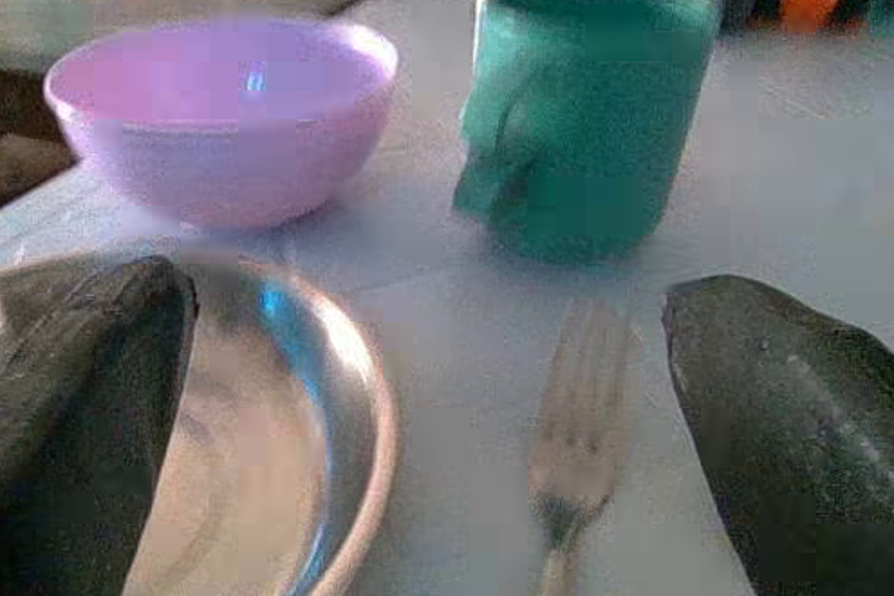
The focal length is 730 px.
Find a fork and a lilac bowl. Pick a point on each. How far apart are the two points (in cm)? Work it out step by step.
Fork: at (577, 443), depth ~ 20.7 cm
Lilac bowl: at (239, 150), depth ~ 24.6 cm
Gap in the image plane ~ 13.5 cm
Depth gap = 24.6 - 20.7 = 3.9 cm
Straight-line distance = sqrt(gap in the image plane**2 + depth gap**2) = sqrt(13.5**2 + 3.9**2) = 14.1 cm
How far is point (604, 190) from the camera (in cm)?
24.7
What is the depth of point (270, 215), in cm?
28.0
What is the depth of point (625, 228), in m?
0.26
